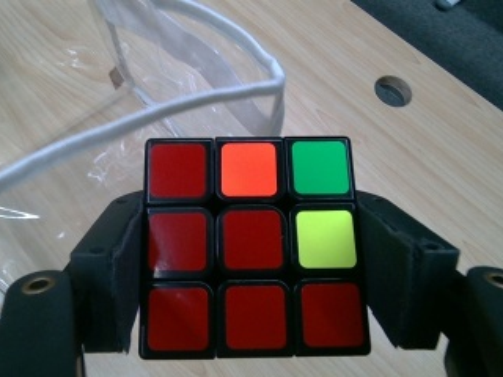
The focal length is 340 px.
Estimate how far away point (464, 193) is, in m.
0.387
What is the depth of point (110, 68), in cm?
41.6
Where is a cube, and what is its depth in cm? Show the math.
Position in the image: (253, 245)
Endpoints: (252, 139), (255, 357)
Apparent size = √((255 - 252)² + (357 - 139)²) = 218 px
True size ≈ 5.6 cm
Depth = focal length · true size / apparent size = 340 · 5.6 / 218 = 8.7 cm
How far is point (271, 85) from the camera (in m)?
0.413
